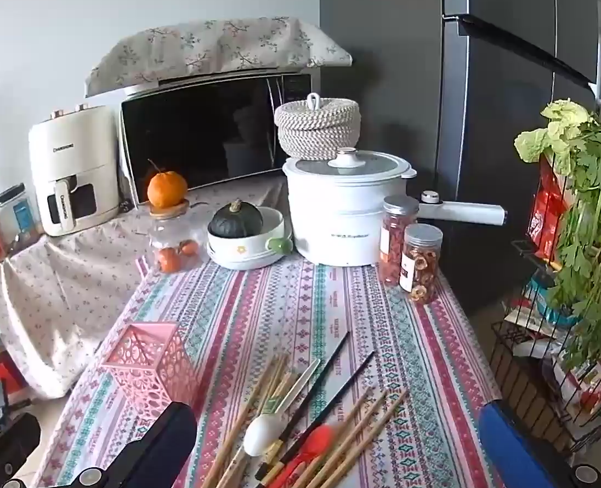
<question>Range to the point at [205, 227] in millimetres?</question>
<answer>695</answer>
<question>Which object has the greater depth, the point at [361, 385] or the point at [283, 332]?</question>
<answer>point at [283, 332]</answer>
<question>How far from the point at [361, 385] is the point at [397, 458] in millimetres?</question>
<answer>111</answer>
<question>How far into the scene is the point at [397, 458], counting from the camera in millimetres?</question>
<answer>281</answer>
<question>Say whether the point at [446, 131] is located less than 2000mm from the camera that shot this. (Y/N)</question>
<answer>Y.</answer>
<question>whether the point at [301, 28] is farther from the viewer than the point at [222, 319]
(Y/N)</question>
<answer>Y.</answer>
